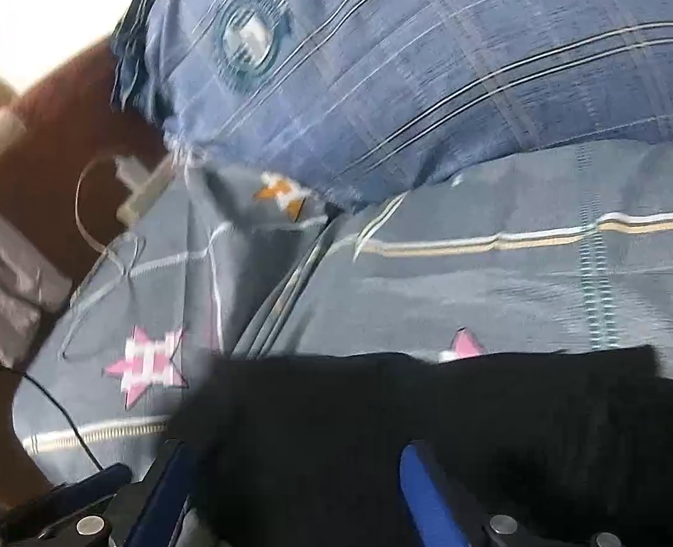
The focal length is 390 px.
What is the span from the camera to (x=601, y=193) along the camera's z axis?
24.6 cm

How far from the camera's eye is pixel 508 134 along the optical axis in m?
0.36

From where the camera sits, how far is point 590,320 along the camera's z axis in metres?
0.18

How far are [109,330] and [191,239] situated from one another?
15.5 cm

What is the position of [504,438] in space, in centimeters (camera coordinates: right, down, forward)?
(8.1, 7.2, 15.6)

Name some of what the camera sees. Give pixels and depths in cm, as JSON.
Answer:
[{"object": "blue plaid pillow", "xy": [444, 49], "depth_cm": 33.5}]

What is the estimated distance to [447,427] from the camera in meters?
0.18

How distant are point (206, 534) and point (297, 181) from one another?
43.5cm

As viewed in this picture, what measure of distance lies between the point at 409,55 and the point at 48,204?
1.840 feet

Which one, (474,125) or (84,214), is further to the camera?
(84,214)

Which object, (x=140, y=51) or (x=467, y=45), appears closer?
(x=467, y=45)

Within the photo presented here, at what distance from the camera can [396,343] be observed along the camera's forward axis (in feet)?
0.87

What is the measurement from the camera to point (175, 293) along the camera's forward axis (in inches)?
16.41

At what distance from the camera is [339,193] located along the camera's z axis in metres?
0.51

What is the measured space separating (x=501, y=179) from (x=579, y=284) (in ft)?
0.54

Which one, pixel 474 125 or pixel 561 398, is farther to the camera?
pixel 474 125

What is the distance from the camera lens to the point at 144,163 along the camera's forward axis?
0.63 m

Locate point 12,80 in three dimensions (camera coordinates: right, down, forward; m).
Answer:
(-1.166, -0.835, 0.957)
